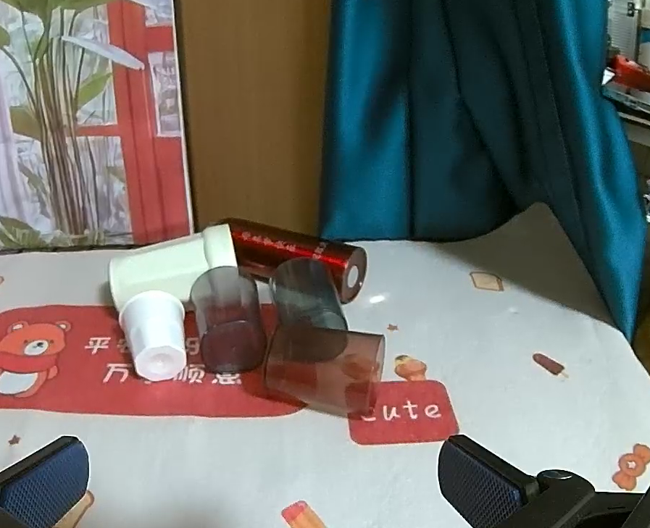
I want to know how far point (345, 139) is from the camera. 66.8 centimetres
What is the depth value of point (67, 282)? 63.0 centimetres
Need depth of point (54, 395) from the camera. 45.0 centimetres
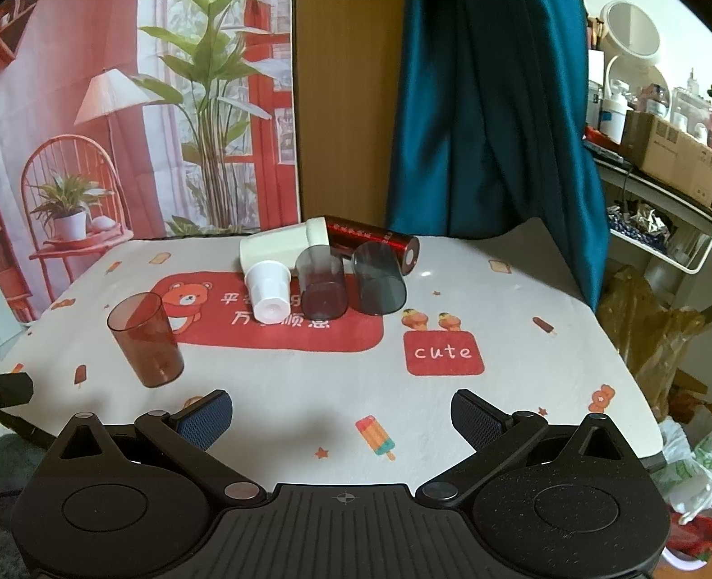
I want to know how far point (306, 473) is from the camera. 26.1 centimetres
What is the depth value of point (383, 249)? 47.9 centimetres
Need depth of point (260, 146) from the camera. 75.6 centimetres
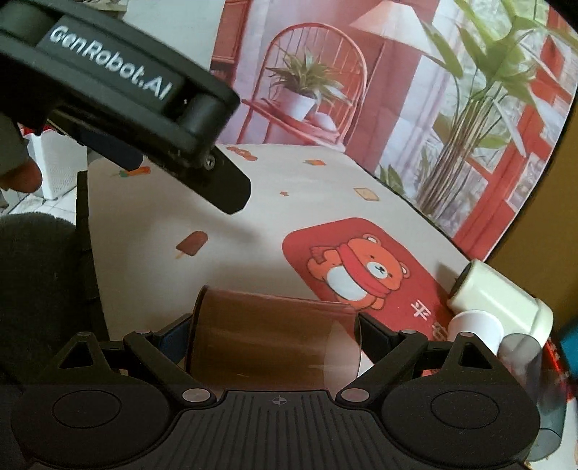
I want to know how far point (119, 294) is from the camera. 19.1 centimetres
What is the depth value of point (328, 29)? 56.7 centimetres
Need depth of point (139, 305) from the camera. 19.1 centimetres
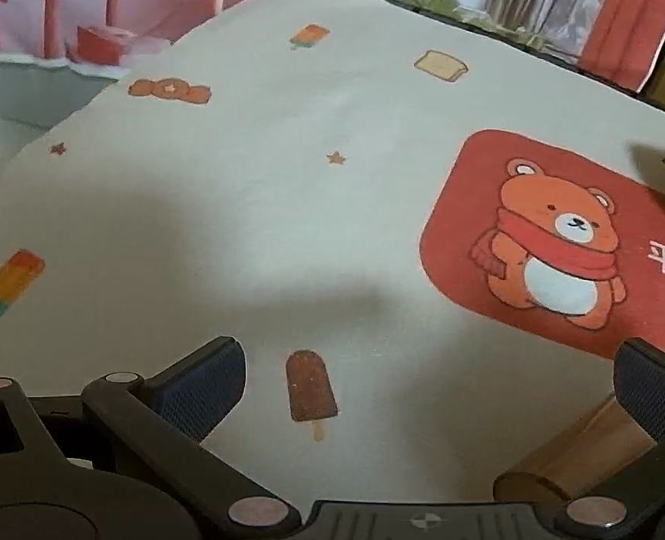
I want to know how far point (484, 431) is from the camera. 24.9 centimetres
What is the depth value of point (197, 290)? 28.0 centimetres
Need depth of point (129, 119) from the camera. 35.5 centimetres
